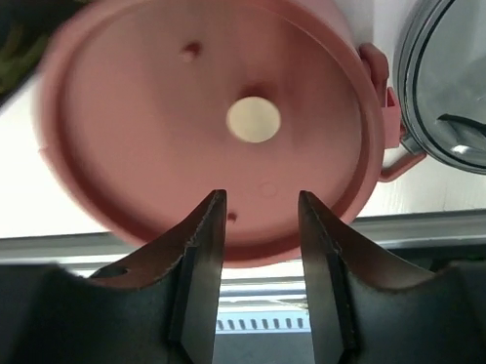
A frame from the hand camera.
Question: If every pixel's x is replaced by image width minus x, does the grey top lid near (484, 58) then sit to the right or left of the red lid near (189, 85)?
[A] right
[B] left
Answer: [B] left

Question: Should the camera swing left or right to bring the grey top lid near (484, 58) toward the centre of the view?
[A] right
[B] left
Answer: [A] right

